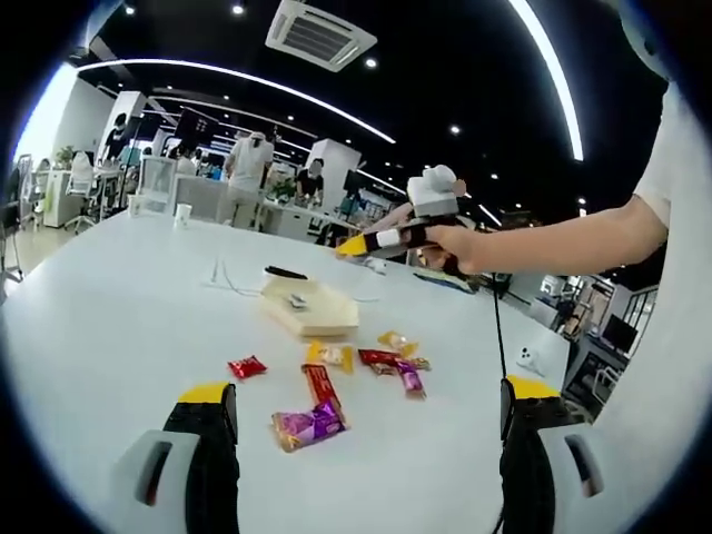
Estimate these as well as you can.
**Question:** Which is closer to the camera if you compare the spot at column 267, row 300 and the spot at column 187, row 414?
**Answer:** The spot at column 187, row 414.

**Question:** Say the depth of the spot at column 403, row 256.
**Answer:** 171 cm.

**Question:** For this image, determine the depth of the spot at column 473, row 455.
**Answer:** 22 cm.

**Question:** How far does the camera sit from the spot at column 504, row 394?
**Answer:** 9 cm.

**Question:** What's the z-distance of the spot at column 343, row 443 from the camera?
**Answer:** 21 cm.

